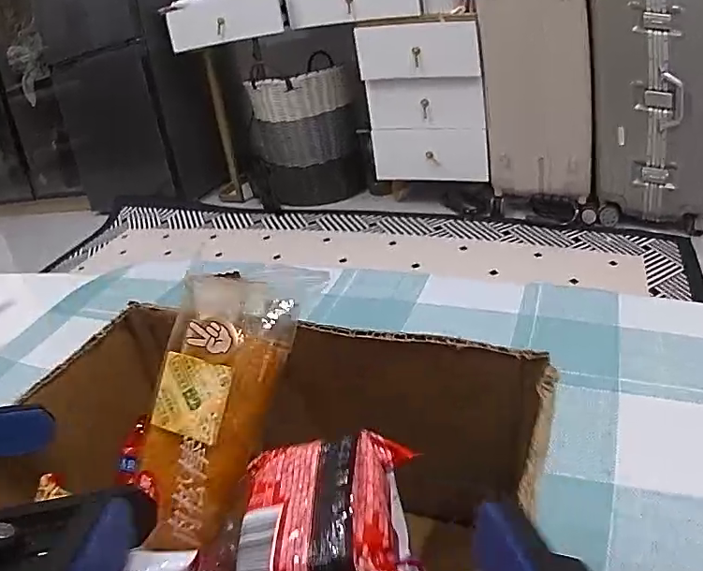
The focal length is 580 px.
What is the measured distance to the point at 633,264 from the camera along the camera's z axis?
1438mm

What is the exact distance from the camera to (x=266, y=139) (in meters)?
2.004

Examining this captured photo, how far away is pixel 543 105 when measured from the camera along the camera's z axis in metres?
1.565

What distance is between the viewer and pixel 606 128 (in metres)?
1.519

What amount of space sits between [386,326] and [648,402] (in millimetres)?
199

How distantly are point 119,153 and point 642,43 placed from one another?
6.295ft

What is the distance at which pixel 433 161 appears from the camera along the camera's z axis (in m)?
1.820

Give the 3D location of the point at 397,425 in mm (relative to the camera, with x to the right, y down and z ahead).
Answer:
(19, 57, 229)

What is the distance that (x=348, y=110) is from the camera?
6.463 feet

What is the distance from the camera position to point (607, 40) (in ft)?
4.543

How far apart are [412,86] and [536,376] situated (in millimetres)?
1653

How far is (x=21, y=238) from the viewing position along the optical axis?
232.6 centimetres

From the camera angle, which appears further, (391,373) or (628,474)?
(628,474)

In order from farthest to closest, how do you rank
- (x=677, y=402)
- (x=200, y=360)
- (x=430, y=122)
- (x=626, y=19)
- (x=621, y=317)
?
(x=430, y=122)
(x=626, y=19)
(x=621, y=317)
(x=677, y=402)
(x=200, y=360)

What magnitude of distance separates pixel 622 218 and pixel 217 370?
1.733 m

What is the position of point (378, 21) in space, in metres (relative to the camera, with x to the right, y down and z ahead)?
(0.095, -0.813, 1.631)

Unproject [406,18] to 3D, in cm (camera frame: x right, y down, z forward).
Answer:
(17.7, -81.0, 160.0)

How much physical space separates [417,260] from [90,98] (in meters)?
1.479

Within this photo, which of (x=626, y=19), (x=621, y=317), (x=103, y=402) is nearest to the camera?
(x=103, y=402)

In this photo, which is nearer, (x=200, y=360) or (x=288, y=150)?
(x=200, y=360)

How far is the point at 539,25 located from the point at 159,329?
1539mm

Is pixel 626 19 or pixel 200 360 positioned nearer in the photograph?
pixel 200 360

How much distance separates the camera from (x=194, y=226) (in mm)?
2085
